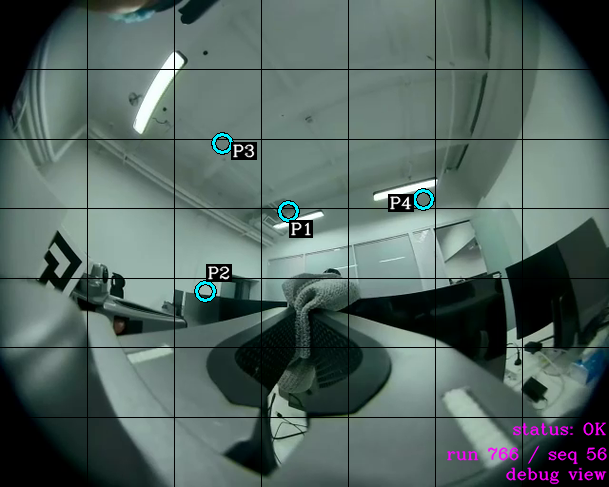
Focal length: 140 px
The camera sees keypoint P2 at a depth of 2.47 m.
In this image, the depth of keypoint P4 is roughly 2.54 m.
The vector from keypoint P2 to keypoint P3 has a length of 2.81 m.
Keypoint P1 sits 4.11 m from the camera.
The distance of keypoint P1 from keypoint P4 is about 3.44 m.
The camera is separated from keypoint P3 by 1.97 m.
